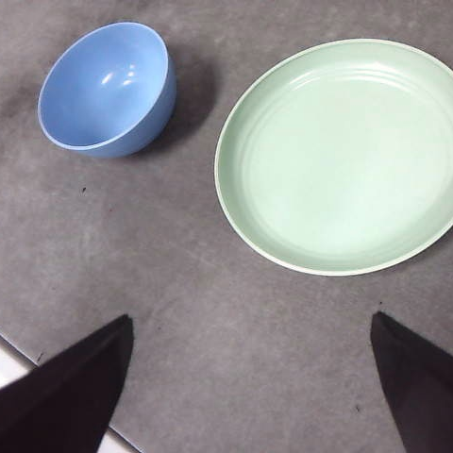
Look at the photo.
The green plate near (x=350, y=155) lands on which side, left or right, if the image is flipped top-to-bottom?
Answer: right
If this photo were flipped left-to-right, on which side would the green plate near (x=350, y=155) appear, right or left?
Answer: left
